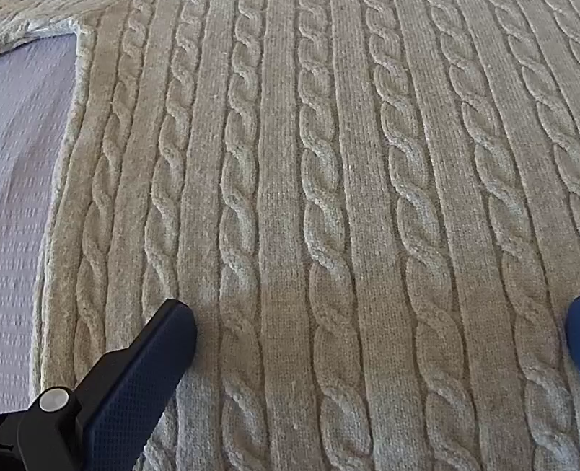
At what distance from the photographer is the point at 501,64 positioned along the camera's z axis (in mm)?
138

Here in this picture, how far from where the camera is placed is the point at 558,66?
134mm

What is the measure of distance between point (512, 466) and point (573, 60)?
0.474 ft

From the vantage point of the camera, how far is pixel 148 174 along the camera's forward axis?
5.77 inches

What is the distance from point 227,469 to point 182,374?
27 millimetres

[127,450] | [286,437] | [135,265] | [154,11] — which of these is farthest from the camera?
[154,11]

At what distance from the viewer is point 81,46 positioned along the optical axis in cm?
18.0

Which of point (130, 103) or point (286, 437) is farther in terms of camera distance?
point (130, 103)

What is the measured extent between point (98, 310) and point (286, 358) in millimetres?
62

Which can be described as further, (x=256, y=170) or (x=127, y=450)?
(x=256, y=170)

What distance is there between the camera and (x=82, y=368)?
0.399ft

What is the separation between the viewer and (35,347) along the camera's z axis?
128 millimetres

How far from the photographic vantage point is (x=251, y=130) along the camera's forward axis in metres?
0.146

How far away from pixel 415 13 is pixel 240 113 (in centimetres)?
8.1

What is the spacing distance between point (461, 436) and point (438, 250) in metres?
0.051

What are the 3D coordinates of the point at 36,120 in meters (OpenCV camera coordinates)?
(-0.123, -0.049, 0.180)

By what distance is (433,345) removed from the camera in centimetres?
10.7

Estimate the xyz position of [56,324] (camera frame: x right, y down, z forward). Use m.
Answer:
(-0.077, 0.030, 0.128)

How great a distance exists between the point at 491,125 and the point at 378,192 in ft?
0.148

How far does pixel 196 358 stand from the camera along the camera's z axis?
11.8 centimetres

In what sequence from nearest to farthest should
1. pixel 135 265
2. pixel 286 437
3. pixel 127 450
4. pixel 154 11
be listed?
1. pixel 127 450
2. pixel 286 437
3. pixel 135 265
4. pixel 154 11

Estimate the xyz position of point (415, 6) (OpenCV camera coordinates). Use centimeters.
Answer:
(4.8, -9.4, 15.8)

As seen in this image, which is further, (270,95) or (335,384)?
(270,95)
